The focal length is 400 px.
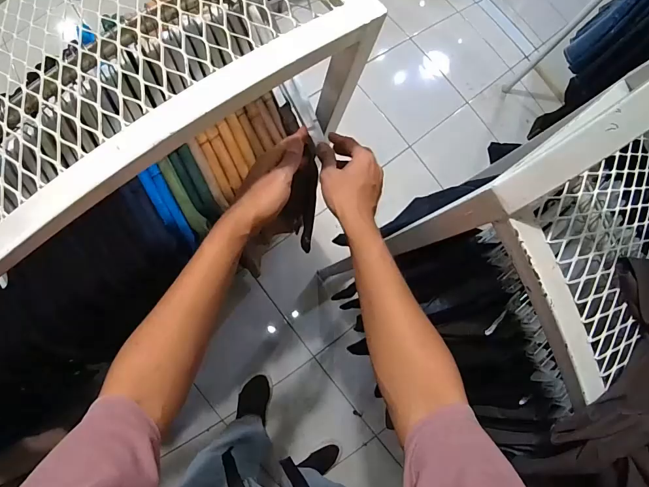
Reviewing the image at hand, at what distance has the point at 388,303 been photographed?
42.2 centimetres

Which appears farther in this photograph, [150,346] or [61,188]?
[150,346]

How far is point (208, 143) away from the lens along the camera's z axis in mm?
552

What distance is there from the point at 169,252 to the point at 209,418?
940 millimetres

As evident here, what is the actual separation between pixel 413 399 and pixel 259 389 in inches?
40.61

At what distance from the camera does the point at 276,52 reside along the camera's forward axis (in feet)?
1.158

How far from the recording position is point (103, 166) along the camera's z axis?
0.313 m

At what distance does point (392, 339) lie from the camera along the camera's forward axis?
1.327 feet

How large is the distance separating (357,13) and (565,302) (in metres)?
0.370

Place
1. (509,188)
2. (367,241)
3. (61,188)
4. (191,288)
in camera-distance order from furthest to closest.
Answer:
1. (367,241)
2. (191,288)
3. (509,188)
4. (61,188)

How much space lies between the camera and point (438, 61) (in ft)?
15.636

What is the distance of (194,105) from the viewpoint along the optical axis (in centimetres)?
33.0

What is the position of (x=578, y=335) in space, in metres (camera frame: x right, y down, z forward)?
(0.273, 0.102, 0.360)

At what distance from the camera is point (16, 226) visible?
11.45 inches

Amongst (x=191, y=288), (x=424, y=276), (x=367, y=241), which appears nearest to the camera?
(x=191, y=288)

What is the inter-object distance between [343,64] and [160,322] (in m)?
0.387

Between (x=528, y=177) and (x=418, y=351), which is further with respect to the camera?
(x=418, y=351)

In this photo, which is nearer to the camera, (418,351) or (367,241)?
(418,351)

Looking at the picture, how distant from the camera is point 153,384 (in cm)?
34.2

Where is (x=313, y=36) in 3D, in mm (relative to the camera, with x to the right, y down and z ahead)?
(-7, -203, 361)

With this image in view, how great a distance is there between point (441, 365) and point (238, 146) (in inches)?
15.78

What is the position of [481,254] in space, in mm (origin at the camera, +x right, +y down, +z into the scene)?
(216, 18, 526)

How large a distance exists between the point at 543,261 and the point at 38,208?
487mm
